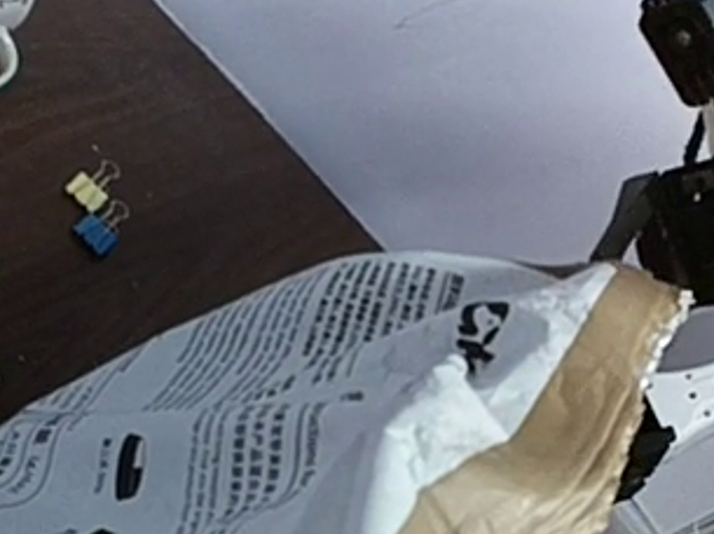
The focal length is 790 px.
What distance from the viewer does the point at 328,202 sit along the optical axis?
0.76 m

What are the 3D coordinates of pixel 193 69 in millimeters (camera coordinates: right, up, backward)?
(-156, 193, -738)

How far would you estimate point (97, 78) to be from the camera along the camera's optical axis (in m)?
0.61

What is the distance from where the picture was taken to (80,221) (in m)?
0.49

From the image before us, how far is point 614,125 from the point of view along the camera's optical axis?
72.0 centimetres

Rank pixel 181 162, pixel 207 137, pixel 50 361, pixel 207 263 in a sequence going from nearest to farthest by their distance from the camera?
pixel 50 361, pixel 207 263, pixel 181 162, pixel 207 137

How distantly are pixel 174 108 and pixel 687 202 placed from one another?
460 mm

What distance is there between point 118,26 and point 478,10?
0.34m

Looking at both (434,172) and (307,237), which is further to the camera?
(434,172)

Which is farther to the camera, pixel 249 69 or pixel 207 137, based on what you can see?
pixel 249 69

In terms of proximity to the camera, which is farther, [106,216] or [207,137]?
[207,137]

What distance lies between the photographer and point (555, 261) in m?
0.77

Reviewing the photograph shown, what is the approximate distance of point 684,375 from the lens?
57.4cm

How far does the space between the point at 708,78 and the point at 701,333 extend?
1.555 ft

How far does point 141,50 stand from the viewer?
2.282 feet

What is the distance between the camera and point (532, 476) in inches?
5.80

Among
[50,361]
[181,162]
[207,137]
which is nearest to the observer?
[50,361]

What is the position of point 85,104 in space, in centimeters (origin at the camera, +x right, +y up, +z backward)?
(-20.8, 13.0, -58.0)

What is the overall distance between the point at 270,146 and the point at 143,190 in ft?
0.67

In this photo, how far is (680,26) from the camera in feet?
1.03

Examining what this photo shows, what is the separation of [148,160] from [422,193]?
0.31 meters

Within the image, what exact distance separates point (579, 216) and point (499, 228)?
8.1 cm

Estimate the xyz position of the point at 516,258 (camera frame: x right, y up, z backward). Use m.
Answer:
(0.160, 0.010, -0.785)
